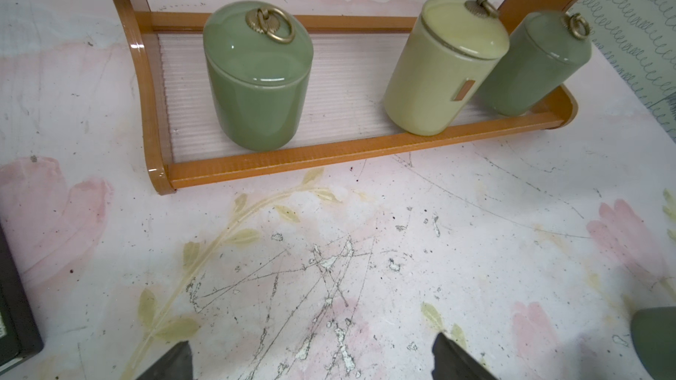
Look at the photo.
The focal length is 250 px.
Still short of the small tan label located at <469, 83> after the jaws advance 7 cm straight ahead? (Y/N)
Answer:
Y.
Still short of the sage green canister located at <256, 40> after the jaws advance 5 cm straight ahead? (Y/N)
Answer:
Y.
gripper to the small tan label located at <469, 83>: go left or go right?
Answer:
Relative to my fingers, the small tan label located at <469, 83> is on my right.
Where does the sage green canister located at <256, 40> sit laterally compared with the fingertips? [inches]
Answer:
The side offset from the fingertips to the sage green canister located at <256, 40> works out to 1.4 in to the left.
